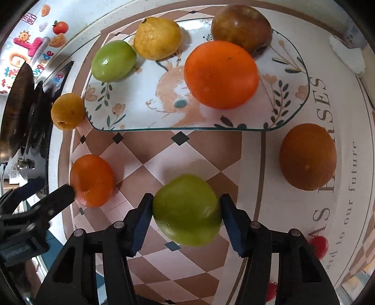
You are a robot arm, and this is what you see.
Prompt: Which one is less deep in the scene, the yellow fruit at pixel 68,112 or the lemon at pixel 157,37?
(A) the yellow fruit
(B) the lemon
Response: (B)

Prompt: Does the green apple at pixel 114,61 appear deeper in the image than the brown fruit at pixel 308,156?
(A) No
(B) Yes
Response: (B)

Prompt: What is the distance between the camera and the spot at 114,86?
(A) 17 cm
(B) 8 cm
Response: (A)

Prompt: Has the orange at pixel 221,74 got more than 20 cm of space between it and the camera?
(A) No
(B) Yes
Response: (A)

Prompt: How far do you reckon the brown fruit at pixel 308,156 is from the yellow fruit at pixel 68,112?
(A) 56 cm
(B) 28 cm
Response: (B)

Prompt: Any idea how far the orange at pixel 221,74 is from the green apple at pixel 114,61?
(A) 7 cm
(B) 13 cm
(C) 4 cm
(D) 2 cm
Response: (B)

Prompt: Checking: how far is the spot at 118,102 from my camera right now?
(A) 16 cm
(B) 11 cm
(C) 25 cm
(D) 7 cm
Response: (A)

